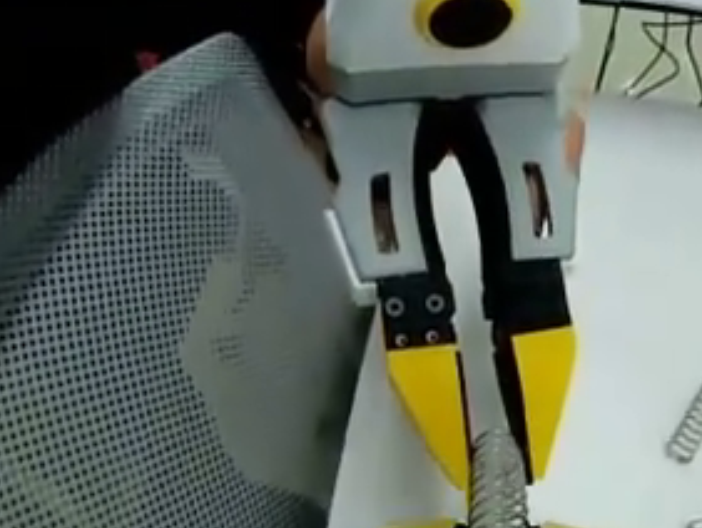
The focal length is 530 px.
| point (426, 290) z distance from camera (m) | 0.16 |
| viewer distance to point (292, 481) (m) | 0.25 |
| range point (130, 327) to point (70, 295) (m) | 0.03 |
